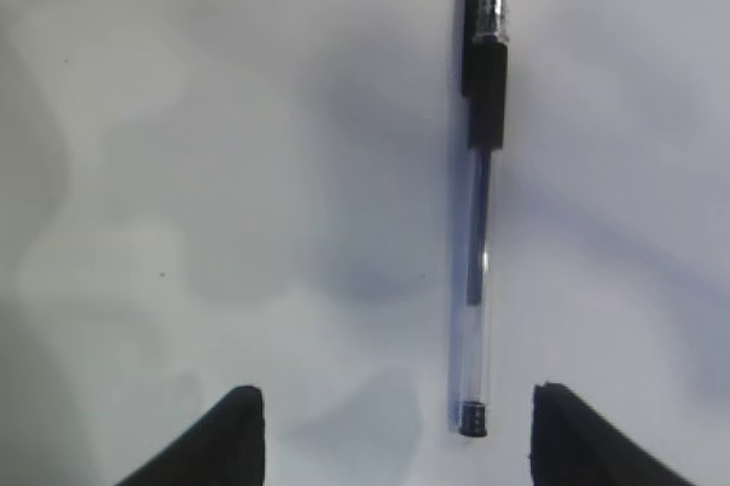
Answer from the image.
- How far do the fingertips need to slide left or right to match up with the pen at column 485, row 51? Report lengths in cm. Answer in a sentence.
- It's 2.6 centimetres right.
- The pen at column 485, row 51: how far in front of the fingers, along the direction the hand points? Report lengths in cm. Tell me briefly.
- About 8.4 centimetres.
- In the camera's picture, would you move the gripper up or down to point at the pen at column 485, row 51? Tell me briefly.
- Should be up.
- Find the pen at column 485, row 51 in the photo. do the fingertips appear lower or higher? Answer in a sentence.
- The fingertips are lower in the photo.
